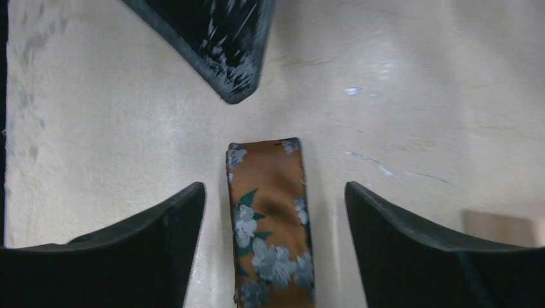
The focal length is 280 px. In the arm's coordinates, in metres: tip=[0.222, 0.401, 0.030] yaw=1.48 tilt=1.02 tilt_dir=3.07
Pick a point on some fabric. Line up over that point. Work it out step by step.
Fabric: at (273, 186)
Where the gripper would land: (274, 187)
Gap right in the image ≈ 0.000 m
Gap up in the image ≈ 0.000 m
Image right, in the arm's axes = (cos(yaw), sin(yaw)) = (cos(1.48), sin(1.48)) = (0.091, 0.996)
Image up, in the arm's axes = (-sin(yaw), cos(yaw)) = (-0.996, 0.091)
Move = gap right · image right + gap up · image up = 0.000 · (0.091, 0.996) + 0.000 · (-0.996, 0.091) = (0.000, 0.000) m
New position = tip + move = (0.222, 0.401) + (0.000, 0.000) = (0.222, 0.401) m
Distance to move = √(0.000² + 0.000²) = 0.000 m
Lined up before the move (within 0.02 m)? 0.000 < 0.02, so yes
